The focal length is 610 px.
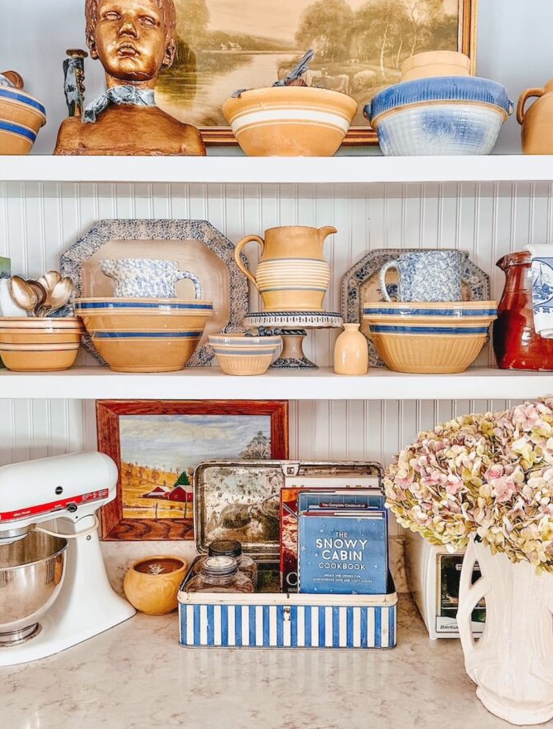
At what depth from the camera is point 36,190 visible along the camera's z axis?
1.11m

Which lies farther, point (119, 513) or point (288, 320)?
point (119, 513)

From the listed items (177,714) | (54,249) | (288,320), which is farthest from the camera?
(54,249)

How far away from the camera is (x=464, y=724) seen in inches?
32.3

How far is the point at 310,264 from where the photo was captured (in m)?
1.02

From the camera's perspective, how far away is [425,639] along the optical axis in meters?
1.02

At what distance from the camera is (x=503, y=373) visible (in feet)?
3.28

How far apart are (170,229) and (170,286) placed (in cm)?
20

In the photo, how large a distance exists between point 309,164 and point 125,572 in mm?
838

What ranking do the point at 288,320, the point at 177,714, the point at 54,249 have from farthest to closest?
1. the point at 54,249
2. the point at 288,320
3. the point at 177,714

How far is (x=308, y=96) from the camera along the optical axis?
0.91m

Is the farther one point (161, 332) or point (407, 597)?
point (407, 597)

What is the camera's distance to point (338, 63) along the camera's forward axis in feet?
3.62

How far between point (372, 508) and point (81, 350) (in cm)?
62

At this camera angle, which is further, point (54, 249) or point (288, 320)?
point (54, 249)

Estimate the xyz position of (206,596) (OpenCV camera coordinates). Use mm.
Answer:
(-113, 375, 994)

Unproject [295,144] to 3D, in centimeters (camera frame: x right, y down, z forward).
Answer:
(3, -34, 93)

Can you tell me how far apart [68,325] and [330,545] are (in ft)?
1.86

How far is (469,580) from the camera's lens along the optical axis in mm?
899

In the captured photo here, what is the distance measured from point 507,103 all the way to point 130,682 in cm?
105

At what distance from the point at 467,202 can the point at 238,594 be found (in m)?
0.82

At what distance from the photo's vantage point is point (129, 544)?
1.20 metres

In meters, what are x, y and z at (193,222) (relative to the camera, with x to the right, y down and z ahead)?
(-0.16, -0.27, 1.16)
